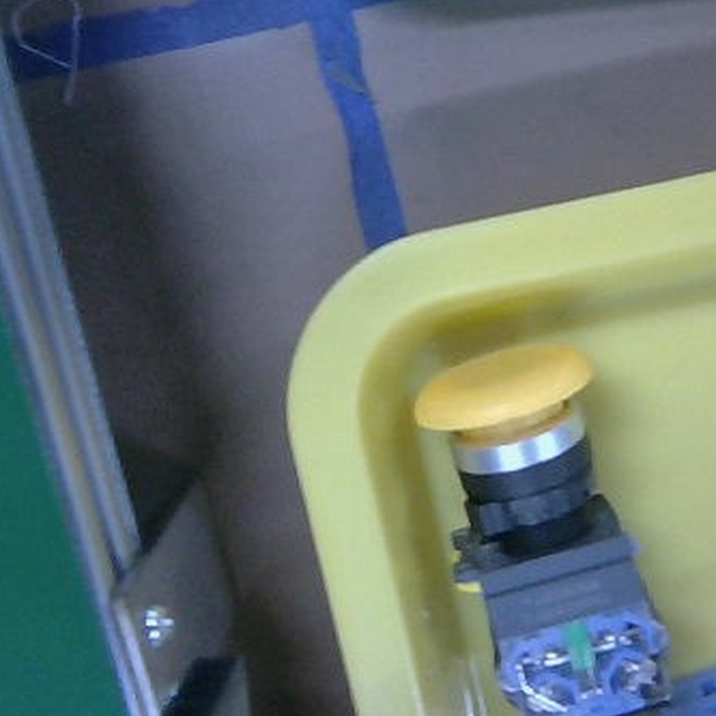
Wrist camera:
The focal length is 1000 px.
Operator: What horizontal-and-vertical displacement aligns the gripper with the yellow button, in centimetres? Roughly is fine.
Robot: left: 0 / up: 4
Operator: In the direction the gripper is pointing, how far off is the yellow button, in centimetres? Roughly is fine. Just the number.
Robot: 5
